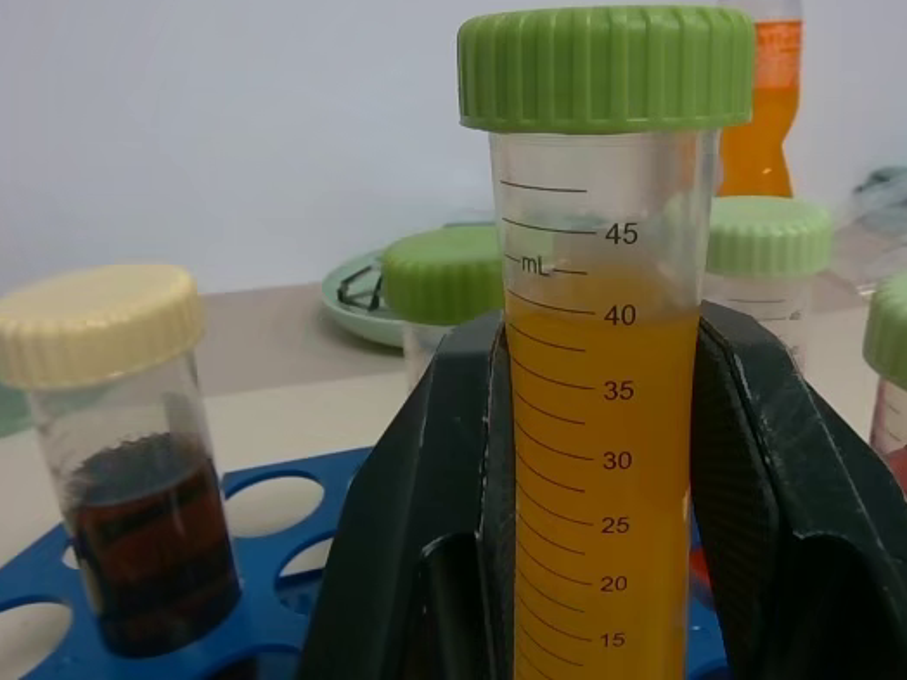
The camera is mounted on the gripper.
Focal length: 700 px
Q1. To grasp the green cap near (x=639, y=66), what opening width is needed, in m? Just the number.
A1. 0.012

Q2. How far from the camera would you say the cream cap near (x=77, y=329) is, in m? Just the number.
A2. 0.119

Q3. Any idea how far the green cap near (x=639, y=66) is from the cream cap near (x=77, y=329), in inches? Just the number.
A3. 4.2

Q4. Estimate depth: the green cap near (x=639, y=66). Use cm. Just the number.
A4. 6.9

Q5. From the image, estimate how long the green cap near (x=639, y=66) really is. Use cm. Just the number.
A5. 3.3

